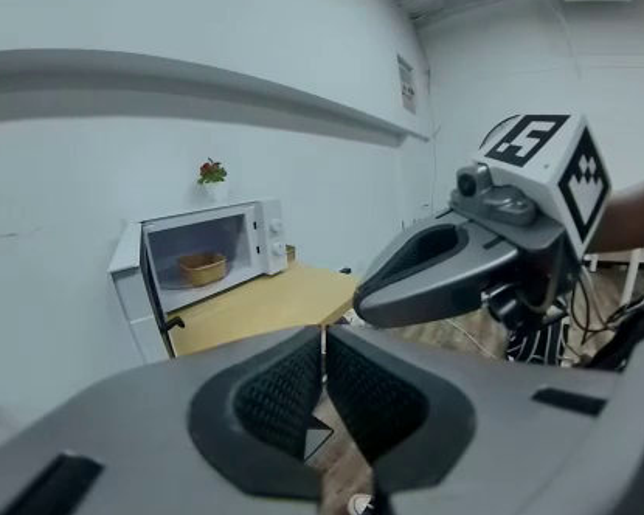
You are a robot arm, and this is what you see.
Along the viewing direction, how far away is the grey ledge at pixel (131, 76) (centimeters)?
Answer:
52.7 centimeters
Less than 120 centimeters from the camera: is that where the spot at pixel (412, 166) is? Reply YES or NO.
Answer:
NO
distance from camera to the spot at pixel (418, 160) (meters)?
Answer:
2.332 meters
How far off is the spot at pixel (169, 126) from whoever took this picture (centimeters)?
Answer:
68.8 centimeters
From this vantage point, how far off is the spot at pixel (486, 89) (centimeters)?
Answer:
191.5 centimeters
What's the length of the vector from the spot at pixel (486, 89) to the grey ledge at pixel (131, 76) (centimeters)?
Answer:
322.1 centimeters
